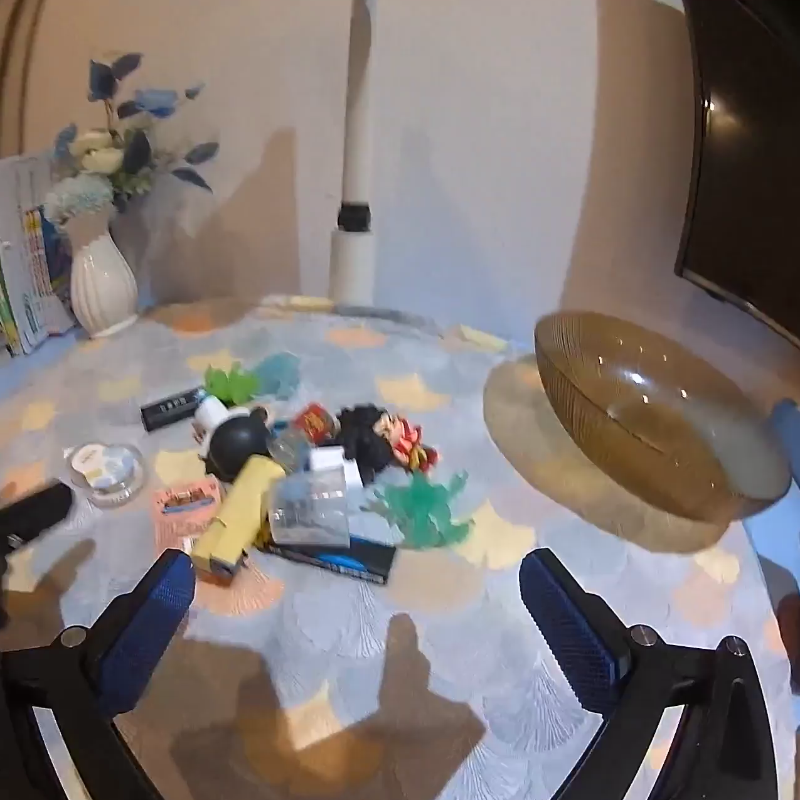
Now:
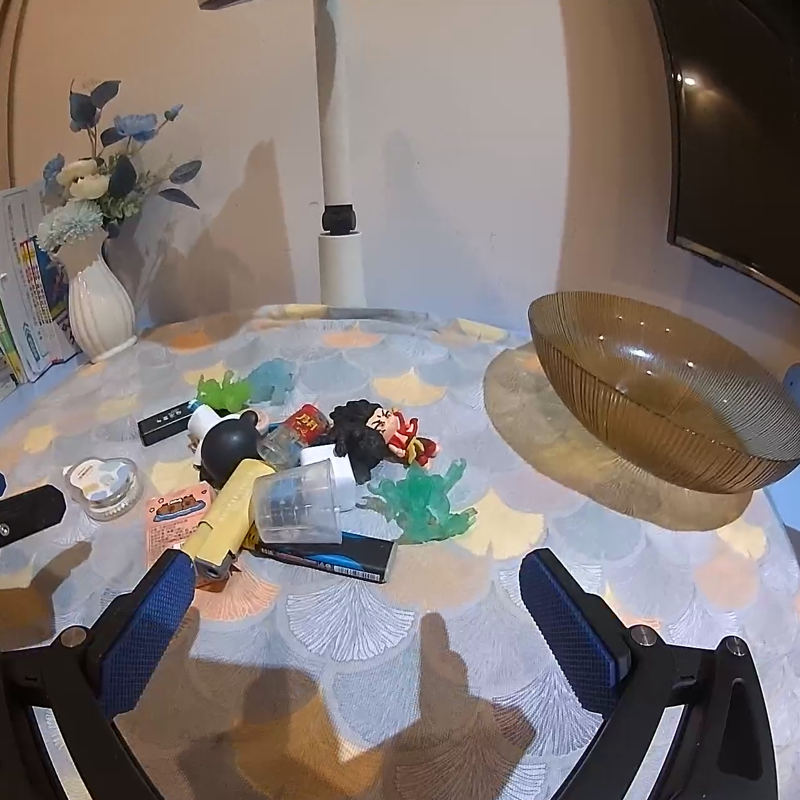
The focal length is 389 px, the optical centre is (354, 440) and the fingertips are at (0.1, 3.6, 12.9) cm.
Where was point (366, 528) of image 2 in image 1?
[370, 531]
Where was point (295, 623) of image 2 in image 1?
[302, 620]
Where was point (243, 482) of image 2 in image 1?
[254, 481]
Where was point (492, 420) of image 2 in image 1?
[491, 432]
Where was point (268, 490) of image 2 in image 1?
[281, 492]
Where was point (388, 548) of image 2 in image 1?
[391, 552]
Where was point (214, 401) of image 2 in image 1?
[222, 392]
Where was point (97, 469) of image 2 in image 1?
[101, 454]
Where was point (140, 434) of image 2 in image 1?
[142, 419]
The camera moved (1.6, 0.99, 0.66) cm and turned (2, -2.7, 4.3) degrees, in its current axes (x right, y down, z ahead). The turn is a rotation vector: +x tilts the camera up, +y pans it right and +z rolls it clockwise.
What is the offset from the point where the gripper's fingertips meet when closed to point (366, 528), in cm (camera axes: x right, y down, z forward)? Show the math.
Match in image 1: (370, 531)
Lens distortion: small
With the camera's turn undone = (370, 531) rotated by (-2, 2.7, -4.3) degrees = (396, 544)
Parallax in x = 396 - 366 = 30 px
Pixels from centre = 396 - 354 = 42 px
Depth = (focal length × move right - pixels from centre × move ahead) / parallax = (389 × 1.6 - 42 × 0.66) / 30 = (622.4 - 27.72) / 30 = 594.68 / 30 = 19.8 cm
Right of the camera = (x - centre x) × depth / focal length = (366 - 354) × 19.8 / 389 = 0.6 cm
Down from the camera = (y - centre y) × depth / focal length = (528 - 440) × 19.8 / 389 = 4.5 cm
Offset = (right, down, depth) - fingertips = (0.6, 4.5, 19.8) - (0.1, 3.6, 12.9) = (0.5, 0.9, 6.9) cm
If I closed now, would that point be between the fingertips? no
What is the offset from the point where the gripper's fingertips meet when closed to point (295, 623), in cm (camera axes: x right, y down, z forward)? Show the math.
Match in image 1: (302, 620)
Lens distortion: large, but it has little effect on this depth
With the camera's turn undone = (302, 620) rotated by (-2, 2.7, -4.3) degrees = (334, 639)
Parallax in x = 334 - 295 = 39 px
Pixels from centre = 334 - 354 = -20 px
Depth = (focal length × move right - pixels from centre × move ahead) / parallax = (389 × 1.6 - (-20) × 0.66) / 39 = (622.4 - (-13.2)) / 39 = 635.6 / 39 = 16.3 cm
Right of the camera ≈ -2.7 cm
Down from the camera ≈ 8.4 cm
Offset = (right, down, depth) - fingertips = (-2.7, 8.4, 16.3) - (0.1, 3.6, 12.9) = (-2.8, 4.8, 3.4) cm
If I closed now, would that point be between the fingertips? no
